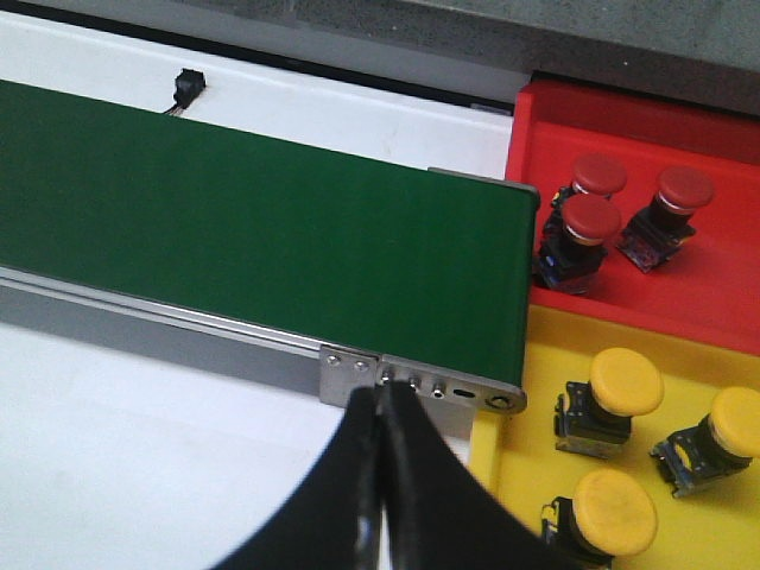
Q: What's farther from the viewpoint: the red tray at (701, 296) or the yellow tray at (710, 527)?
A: The red tray sits farther back.
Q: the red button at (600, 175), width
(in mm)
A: I'd put it at 35 mm.
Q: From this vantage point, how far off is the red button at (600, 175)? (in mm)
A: 399 mm from the camera.
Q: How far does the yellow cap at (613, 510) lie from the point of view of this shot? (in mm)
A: Roughly 265 mm.
